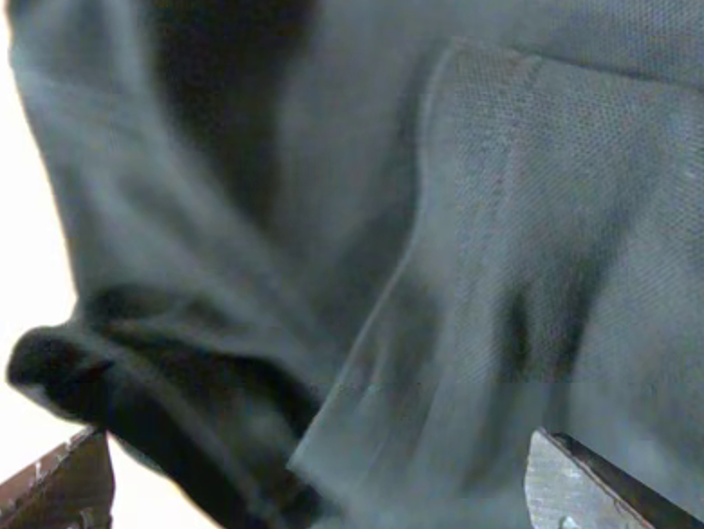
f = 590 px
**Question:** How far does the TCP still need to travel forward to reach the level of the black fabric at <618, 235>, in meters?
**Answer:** 0.030m

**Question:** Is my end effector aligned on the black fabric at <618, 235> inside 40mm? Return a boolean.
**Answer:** false

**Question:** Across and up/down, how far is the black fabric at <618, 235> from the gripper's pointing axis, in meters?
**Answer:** right by 0.054m, then up by 0.026m

